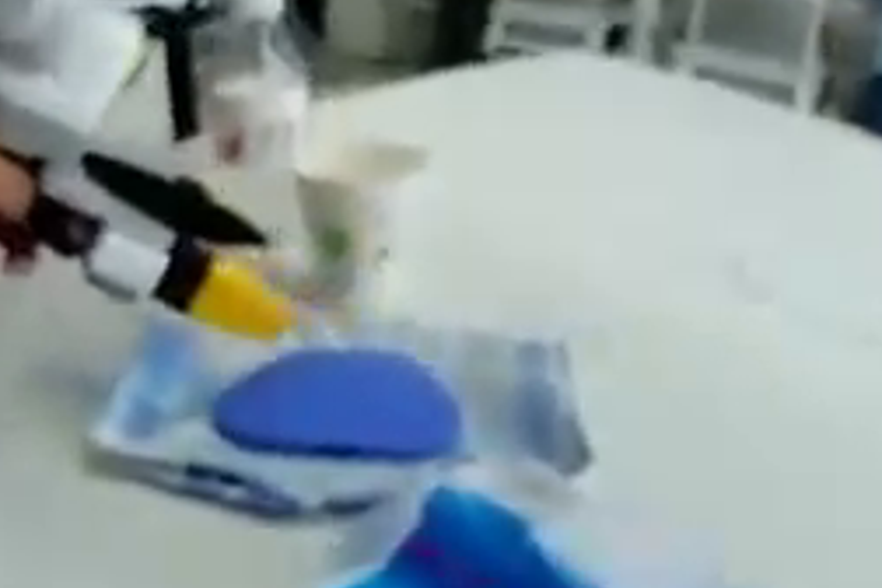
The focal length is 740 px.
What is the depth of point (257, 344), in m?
0.378
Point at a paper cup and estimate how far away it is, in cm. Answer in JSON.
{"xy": [355, 187], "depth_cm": 37.8}
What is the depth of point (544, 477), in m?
0.298
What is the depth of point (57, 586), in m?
0.257
